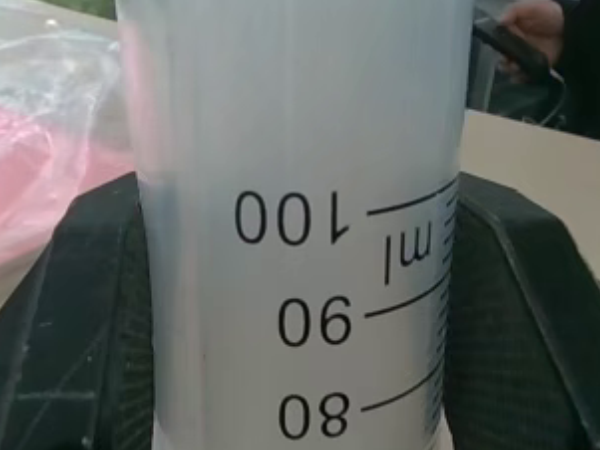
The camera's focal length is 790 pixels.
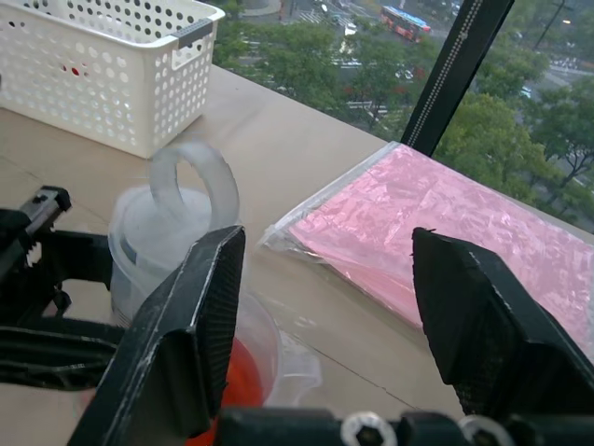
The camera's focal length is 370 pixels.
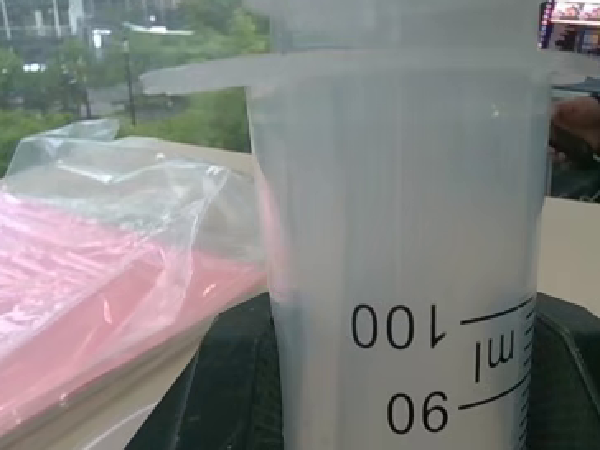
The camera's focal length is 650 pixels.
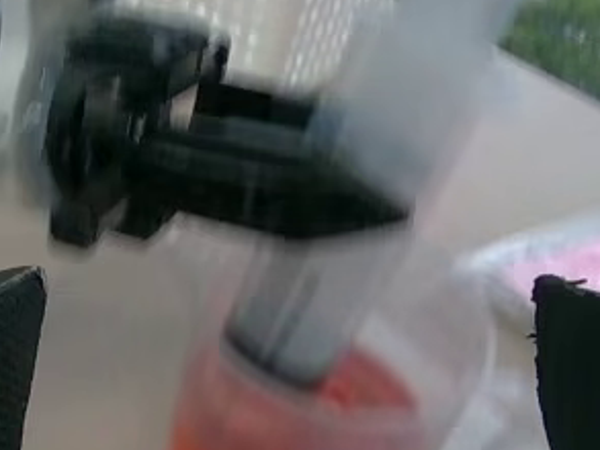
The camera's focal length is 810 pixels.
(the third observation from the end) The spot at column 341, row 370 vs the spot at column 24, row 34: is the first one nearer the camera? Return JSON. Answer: {"result": true}
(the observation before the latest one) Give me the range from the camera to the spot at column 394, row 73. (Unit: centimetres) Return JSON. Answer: {"result_cm": 6.9}
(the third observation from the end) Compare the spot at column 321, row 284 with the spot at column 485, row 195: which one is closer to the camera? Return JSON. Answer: {"result": "spot at column 321, row 284"}
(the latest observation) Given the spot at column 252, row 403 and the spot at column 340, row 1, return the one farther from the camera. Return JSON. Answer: {"result": "spot at column 340, row 1"}
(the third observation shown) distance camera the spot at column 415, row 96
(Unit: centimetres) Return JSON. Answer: {"result_cm": 7.0}
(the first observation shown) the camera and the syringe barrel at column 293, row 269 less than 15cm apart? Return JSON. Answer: {"result": true}
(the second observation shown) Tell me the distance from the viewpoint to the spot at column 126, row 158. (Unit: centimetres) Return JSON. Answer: {"result_cm": 38.3}
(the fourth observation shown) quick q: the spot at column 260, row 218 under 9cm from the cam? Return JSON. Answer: {"result": false}
